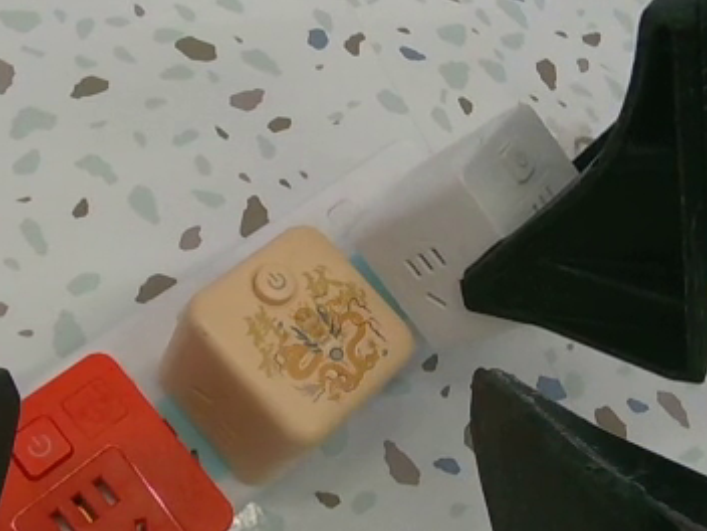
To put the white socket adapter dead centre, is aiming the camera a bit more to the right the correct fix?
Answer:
Yes
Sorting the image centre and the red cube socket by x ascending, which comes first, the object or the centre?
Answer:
The object
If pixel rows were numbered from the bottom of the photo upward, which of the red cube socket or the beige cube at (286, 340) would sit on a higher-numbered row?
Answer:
The beige cube
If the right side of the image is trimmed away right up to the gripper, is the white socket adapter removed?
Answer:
Yes
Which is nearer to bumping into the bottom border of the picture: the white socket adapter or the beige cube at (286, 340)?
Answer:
The beige cube
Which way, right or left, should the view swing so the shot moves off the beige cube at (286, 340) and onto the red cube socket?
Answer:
Left
